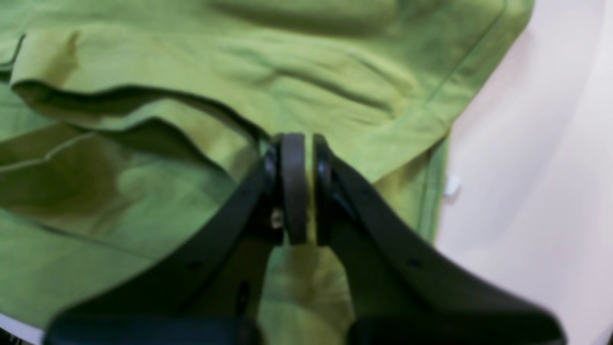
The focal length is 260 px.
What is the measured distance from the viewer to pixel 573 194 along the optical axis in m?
0.165

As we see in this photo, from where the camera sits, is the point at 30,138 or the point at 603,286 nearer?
the point at 30,138

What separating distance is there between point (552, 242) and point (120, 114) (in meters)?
0.248

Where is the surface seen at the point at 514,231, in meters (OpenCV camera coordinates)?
(0.126, 0.036, 0.158)

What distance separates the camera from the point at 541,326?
3.9cm

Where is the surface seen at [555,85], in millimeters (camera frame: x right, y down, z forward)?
(154, -54, 161)

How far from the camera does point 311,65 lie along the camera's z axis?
0.405ft

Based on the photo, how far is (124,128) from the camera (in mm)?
108

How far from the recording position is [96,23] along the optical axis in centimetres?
11.4

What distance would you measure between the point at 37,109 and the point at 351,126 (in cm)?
13.3

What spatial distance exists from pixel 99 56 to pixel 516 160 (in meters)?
0.223

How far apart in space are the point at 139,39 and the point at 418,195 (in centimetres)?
15.8

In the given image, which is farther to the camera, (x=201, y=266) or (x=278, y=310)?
(x=278, y=310)

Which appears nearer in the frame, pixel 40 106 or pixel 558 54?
pixel 40 106

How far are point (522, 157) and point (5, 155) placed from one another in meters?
0.259

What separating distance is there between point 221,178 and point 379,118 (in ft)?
0.283

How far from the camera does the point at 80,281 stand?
112mm

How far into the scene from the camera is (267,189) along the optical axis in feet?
0.287

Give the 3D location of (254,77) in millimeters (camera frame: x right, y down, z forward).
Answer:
(-24, -44, 122)

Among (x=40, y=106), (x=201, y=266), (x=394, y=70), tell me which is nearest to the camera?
(x=201, y=266)

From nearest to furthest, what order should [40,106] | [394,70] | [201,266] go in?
[201,266] → [40,106] → [394,70]

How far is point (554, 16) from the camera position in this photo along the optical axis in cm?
16.0

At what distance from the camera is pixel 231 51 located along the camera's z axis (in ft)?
0.397
